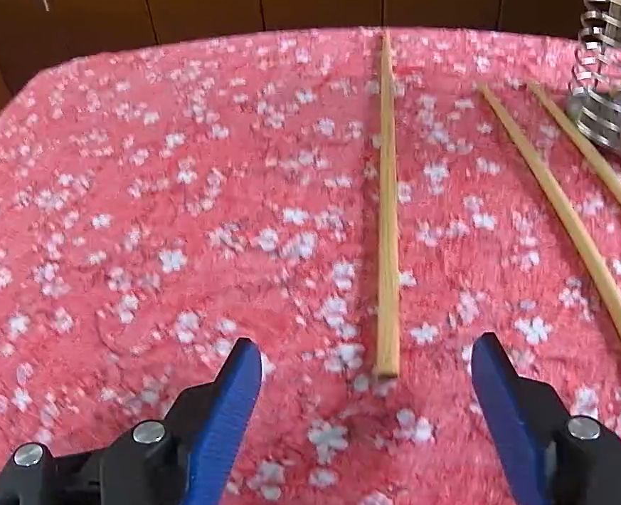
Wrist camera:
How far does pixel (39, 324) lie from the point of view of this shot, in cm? 16.4 cm
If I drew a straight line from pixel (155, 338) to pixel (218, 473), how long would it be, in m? 0.084 m
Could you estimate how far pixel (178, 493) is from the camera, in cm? 6.6 cm
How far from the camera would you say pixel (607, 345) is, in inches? 5.1 in
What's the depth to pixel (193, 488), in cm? 6.9 cm
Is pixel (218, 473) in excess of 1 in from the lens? yes
